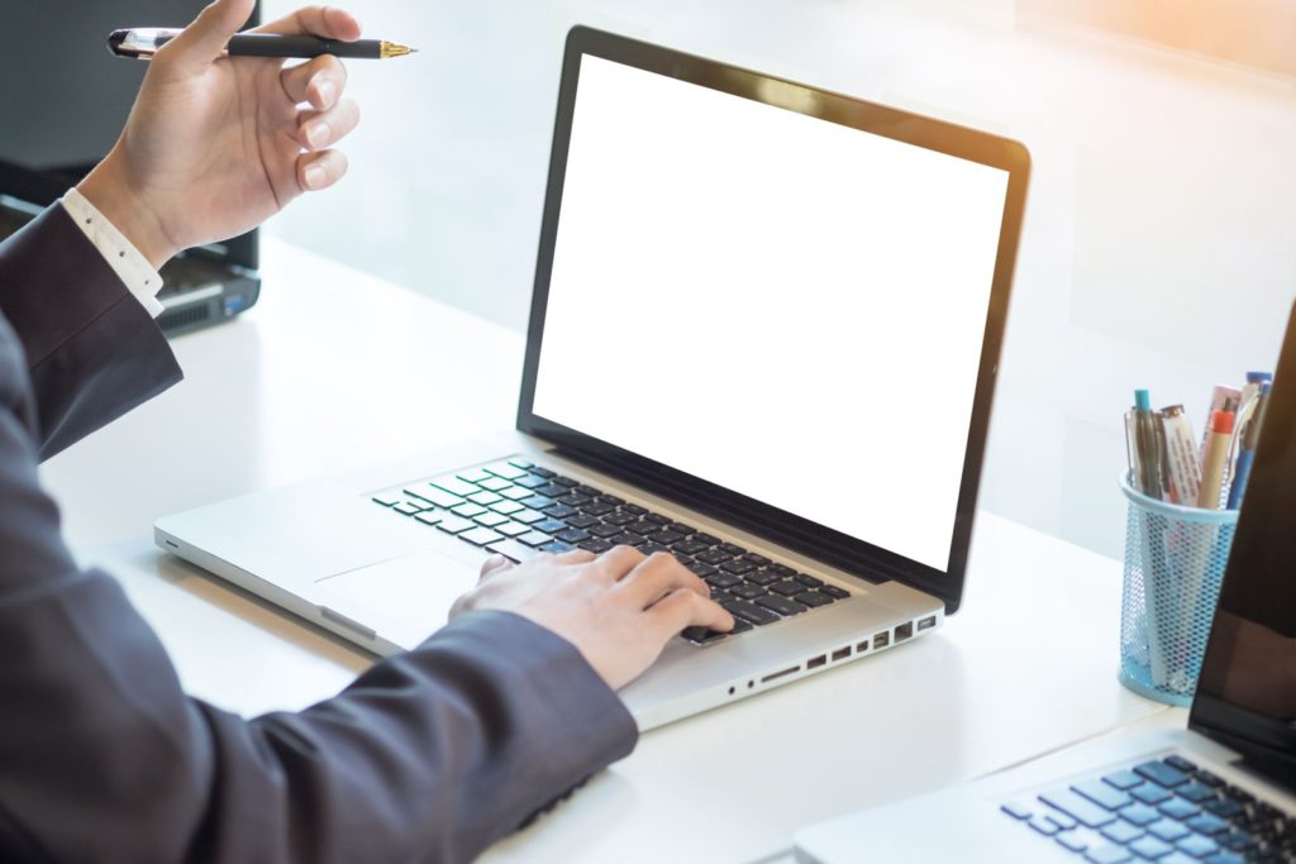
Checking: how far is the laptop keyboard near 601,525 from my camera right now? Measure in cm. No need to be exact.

around 116 cm

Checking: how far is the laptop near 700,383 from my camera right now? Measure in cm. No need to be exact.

around 118 cm

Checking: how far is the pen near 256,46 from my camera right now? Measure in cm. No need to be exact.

around 117 cm

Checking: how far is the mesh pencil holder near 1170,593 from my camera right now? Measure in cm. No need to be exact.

around 106 cm

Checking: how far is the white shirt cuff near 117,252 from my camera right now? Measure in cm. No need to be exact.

around 115 cm

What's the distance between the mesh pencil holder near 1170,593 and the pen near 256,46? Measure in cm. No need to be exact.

around 50 cm

